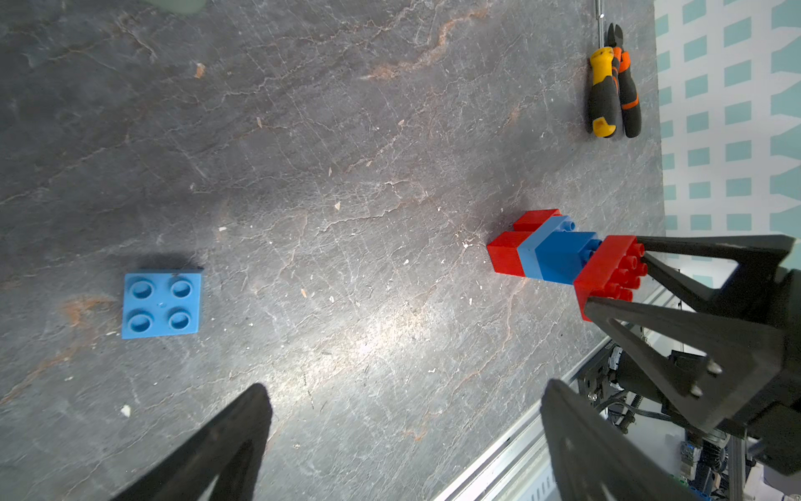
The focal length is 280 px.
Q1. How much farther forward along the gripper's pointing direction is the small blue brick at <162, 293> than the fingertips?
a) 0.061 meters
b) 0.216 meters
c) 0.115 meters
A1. a) 0.061 meters

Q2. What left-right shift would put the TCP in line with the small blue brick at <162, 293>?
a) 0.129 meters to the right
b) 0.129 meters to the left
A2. b) 0.129 meters to the left

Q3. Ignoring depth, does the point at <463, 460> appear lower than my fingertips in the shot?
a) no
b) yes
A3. b) yes

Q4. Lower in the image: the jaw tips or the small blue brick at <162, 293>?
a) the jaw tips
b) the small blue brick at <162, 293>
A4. a) the jaw tips

